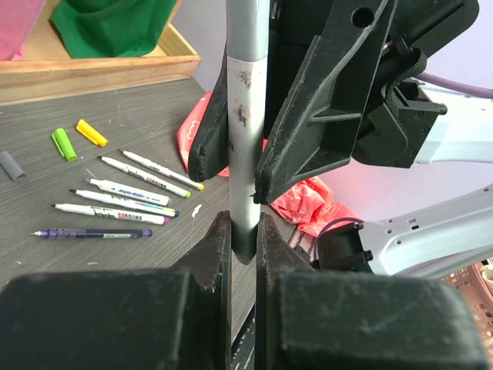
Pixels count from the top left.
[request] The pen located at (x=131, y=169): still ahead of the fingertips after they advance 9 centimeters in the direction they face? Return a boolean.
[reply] true
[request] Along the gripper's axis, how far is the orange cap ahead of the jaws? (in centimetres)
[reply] 21.7 centimeters
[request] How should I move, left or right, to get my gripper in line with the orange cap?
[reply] left
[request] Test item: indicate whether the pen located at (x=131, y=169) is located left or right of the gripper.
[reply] left
